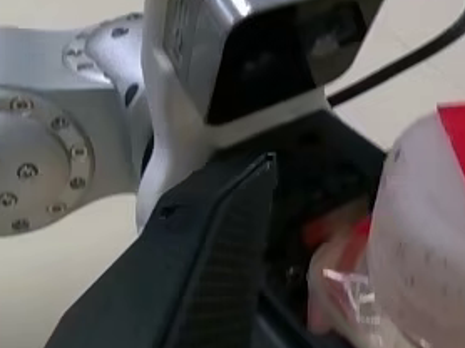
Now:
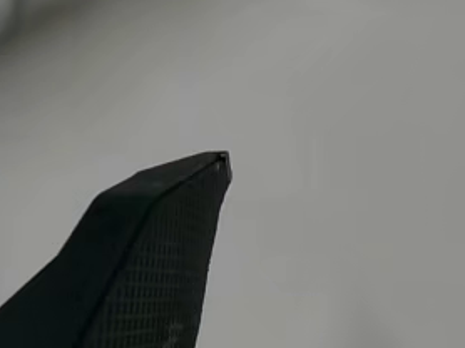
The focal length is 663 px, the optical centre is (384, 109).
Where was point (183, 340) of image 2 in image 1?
on the gripper
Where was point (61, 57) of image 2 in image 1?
out of view
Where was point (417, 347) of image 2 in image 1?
out of view
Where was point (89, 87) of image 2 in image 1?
out of view
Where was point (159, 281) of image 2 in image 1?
on the gripper
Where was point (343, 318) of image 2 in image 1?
out of view
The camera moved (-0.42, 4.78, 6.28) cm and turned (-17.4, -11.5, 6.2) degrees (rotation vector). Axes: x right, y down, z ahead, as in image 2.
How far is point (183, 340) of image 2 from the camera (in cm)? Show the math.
Match in image 1: it moves with the camera, so can't triangulate
Depth by eye ≈ 8.2 cm
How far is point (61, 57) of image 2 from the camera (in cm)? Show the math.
Match in image 1: out of view, so can't triangulate
Depth by eye ≈ 27.5 cm
